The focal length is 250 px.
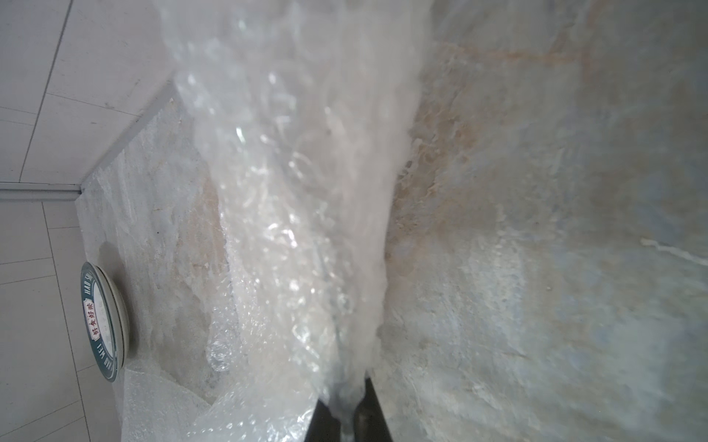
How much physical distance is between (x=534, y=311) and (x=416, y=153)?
0.291 feet

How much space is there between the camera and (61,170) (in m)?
0.46

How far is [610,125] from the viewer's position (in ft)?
0.30

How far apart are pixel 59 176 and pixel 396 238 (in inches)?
26.99

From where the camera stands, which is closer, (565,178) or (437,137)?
(565,178)

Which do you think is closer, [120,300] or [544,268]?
[544,268]

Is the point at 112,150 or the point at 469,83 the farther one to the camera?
the point at 112,150

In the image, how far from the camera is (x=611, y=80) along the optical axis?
91mm

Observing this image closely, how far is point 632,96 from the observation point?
0.290 feet

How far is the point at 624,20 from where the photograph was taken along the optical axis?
0.288ft

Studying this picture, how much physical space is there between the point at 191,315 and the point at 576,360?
354 millimetres

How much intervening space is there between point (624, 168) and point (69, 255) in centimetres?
91.7

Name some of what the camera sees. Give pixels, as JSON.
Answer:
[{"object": "green-lettered plate", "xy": [104, 318]}]

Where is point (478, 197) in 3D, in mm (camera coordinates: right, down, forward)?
(63, -13, 119)

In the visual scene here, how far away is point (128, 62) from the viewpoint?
0.828 feet

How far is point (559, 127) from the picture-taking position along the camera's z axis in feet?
0.33

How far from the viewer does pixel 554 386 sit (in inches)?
4.31

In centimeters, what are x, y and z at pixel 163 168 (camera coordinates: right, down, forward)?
(-22.6, -6.8, 30.7)
